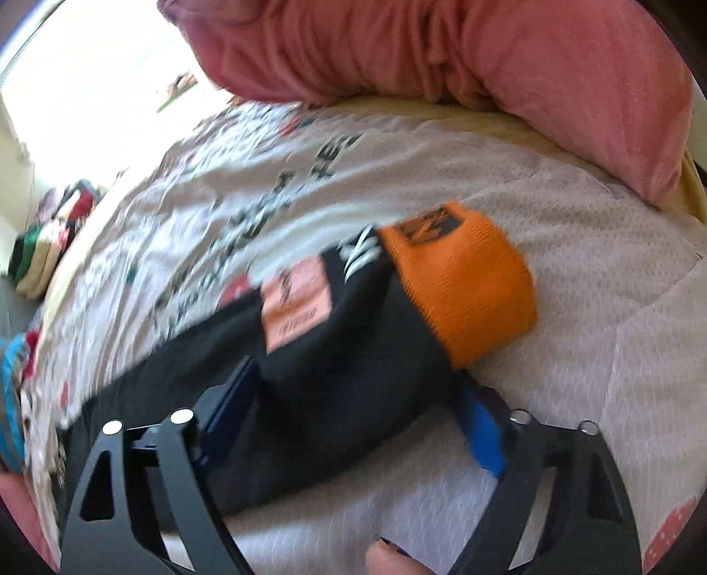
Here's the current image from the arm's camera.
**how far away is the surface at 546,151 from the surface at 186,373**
30.4 cm

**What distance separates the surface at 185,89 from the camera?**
164.4 cm

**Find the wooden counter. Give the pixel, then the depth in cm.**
no wooden counter in view

